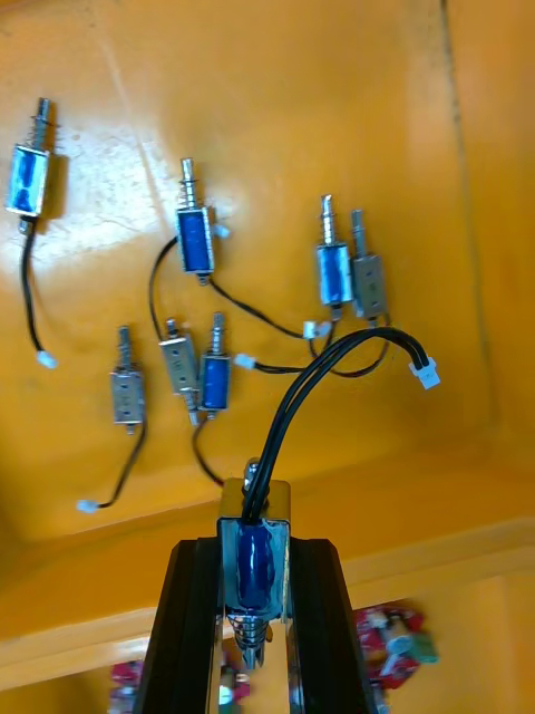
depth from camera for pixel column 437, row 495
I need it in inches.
8.8 in
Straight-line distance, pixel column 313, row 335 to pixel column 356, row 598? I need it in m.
0.128 m
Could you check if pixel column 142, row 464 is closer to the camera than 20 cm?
no
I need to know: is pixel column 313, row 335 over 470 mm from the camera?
no
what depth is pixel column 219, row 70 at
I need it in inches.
7.9 in
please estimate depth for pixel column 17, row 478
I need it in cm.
25.8 cm
